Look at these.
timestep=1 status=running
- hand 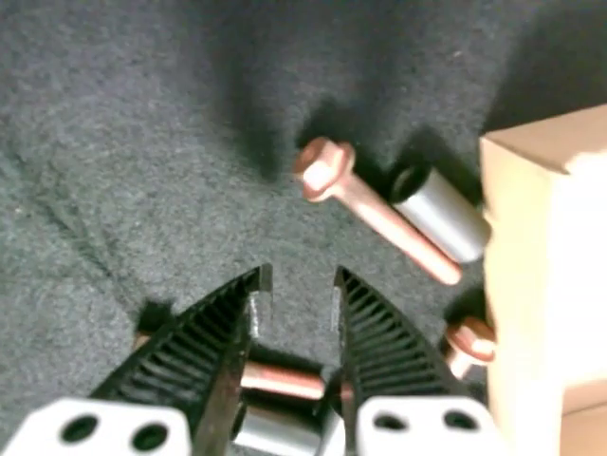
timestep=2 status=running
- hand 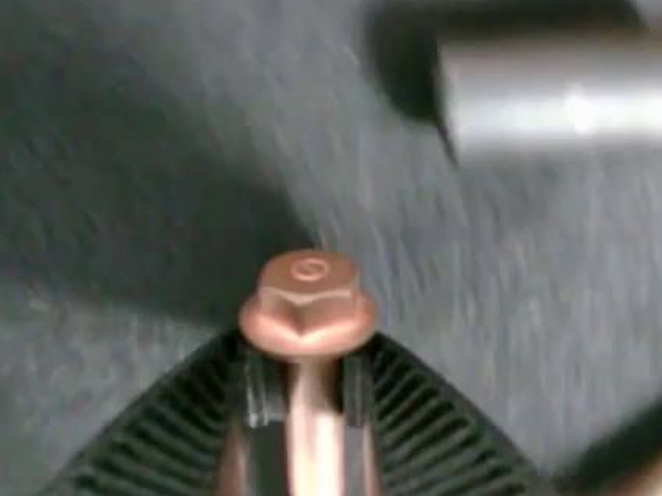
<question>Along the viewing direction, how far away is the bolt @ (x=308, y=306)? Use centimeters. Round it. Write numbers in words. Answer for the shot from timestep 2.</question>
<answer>Eleven centimetres.</answer>
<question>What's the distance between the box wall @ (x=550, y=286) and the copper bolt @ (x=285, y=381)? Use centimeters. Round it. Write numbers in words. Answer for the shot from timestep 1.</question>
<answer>Ten centimetres.</answer>
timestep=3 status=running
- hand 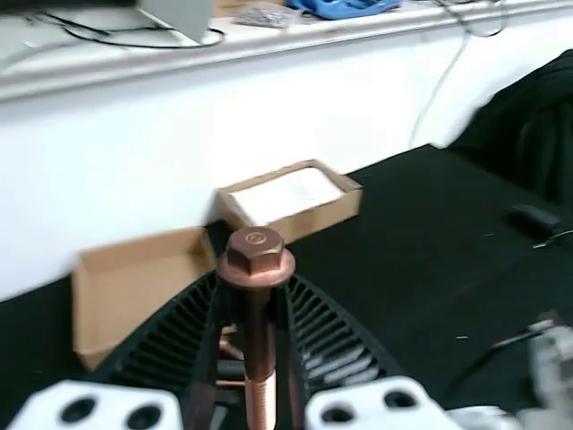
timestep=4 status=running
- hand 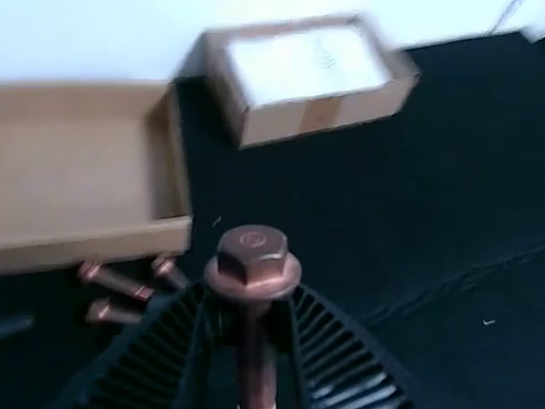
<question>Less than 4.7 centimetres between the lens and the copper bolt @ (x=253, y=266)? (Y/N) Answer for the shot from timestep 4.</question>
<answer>N.</answer>
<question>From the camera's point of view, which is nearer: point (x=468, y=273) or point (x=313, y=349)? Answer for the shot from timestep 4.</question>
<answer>Point (x=313, y=349).</answer>
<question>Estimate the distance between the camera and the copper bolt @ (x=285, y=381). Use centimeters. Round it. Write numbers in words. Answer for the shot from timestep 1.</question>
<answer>Seventeen centimetres.</answer>
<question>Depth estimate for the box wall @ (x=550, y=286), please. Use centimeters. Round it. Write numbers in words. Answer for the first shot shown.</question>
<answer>Twelve centimetres.</answer>
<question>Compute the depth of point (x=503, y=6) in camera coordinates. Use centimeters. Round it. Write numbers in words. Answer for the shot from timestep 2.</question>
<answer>Ten centimetres.</answer>
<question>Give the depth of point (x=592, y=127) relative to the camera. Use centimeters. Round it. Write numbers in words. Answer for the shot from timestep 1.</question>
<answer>Thirteen centimetres.</answer>
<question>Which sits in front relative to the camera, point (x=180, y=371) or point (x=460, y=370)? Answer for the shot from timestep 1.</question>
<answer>Point (x=180, y=371).</answer>
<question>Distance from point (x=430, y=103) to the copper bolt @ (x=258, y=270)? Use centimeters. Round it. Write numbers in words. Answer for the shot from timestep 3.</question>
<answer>Seventy-four centimetres.</answer>
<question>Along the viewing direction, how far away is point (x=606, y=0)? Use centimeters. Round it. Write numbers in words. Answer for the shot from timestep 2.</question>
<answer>Ten centimetres.</answer>
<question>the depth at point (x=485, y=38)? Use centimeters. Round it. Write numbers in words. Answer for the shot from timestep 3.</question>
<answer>Seventy-five centimetres.</answer>
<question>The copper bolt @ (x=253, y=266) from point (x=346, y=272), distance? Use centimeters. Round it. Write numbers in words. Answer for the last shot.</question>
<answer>Thirty centimetres.</answer>
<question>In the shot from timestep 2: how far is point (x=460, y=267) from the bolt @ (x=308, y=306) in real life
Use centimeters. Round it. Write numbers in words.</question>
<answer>Three centimetres.</answer>
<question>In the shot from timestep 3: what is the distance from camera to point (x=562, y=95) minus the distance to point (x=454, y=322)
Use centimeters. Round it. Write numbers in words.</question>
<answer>Twenty-one centimetres.</answer>
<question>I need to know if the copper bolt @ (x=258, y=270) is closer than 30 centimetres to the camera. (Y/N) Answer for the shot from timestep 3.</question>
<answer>Y.</answer>
